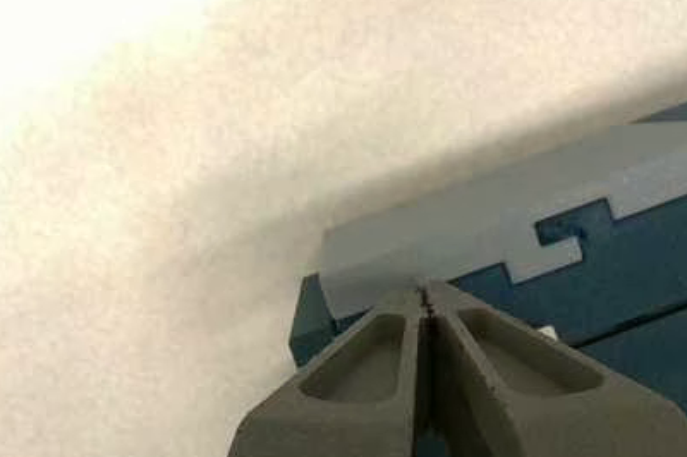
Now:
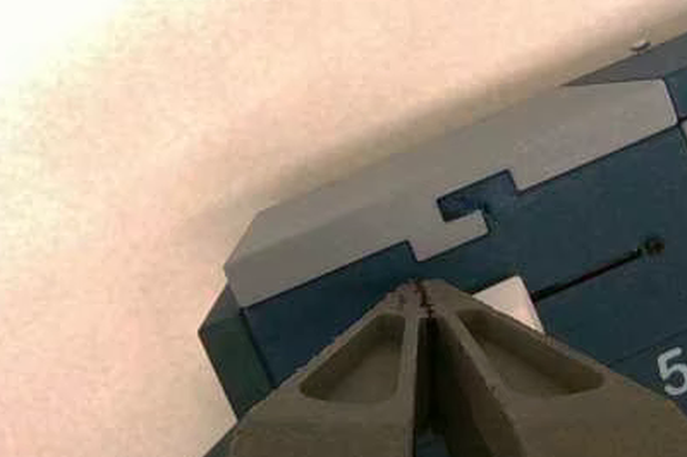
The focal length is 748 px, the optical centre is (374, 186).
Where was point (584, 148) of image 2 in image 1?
[682, 181]
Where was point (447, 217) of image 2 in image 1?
[543, 241]
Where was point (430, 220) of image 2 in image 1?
[526, 244]
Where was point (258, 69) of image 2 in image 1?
[330, 88]
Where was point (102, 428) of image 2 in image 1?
[148, 439]
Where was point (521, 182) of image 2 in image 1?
[618, 211]
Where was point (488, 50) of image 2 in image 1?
[557, 84]
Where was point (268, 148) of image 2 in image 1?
[335, 167]
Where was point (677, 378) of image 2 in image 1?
out of view
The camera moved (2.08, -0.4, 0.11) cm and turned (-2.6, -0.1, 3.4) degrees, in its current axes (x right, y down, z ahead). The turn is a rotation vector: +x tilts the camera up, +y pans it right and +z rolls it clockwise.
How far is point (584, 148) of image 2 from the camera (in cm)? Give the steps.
In image 1: (682, 181)
Lens distortion: small
Corrected for the turn = (682, 181) rotated by (2.6, 0.1, -3.4) degrees = (682, 129)
Parallax in x = 682 − 584 = 98 px
Pixels from centre = 682 − 374 = 308 px
Depth = (focal length × move right − pixels from centre × move ahead) ÷ parallax = (748 × 2.08 − 308 × 0.11) ÷ 98 = (1555.84 − 33.88) ÷ 98 = 1521.96 ÷ 98 = 15.5 cm
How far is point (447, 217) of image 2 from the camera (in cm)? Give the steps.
In image 1: (543, 241)
Lens distortion: small
Corrected for the turn = (543, 241) rotated by (2.6, 0.1, -3.4) degrees = (546, 197)
Parallax in x = 546 − 447 = 99 px
Pixels from centre = 546 − 374 = 172 px
Depth = (focal length × move right − pixels from centre × move ahead) ÷ parallax = (748 × 2.08 − 172 × 0.11) ÷ 99 = (1555.84 − 18.92) ÷ 99 = 1536.92 ÷ 99 = 15.5 cm
